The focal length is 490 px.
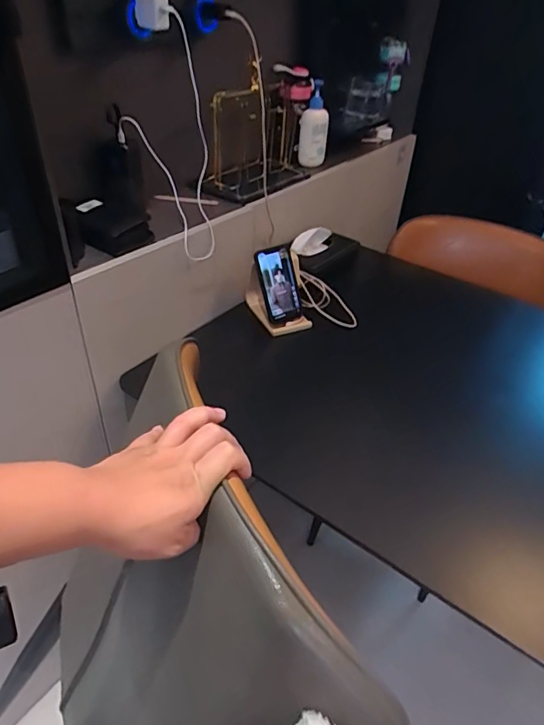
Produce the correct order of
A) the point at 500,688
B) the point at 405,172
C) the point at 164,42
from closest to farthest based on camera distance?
the point at 164,42 < the point at 500,688 < the point at 405,172

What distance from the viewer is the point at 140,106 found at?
869mm

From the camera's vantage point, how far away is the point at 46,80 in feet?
2.46

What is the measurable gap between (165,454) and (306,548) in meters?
1.20

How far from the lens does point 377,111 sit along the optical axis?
4.172 ft

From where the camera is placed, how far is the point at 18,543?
0.901 ft

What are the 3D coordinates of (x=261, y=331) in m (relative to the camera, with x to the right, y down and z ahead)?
(-0.021, -0.061, 0.973)

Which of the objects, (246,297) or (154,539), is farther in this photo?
(246,297)

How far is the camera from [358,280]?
4.099 ft

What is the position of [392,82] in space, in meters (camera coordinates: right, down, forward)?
(0.327, -0.759, 1.326)

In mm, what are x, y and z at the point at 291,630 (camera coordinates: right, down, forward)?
(13, 177, 323)

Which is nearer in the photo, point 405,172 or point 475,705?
point 475,705

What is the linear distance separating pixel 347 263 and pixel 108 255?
24.74 inches

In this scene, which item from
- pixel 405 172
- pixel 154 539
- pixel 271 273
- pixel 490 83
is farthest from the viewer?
pixel 405 172

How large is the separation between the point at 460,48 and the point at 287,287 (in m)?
0.85

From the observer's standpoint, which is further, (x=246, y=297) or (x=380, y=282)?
(x=380, y=282)

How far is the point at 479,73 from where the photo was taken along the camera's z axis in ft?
4.23

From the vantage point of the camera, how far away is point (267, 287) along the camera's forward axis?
3.182 feet

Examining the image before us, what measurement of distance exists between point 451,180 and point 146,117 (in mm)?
1026

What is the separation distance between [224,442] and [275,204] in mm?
790

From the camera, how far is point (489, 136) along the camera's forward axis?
1.40 metres

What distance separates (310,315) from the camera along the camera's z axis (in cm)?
104.7

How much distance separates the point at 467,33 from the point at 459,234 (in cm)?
51.2
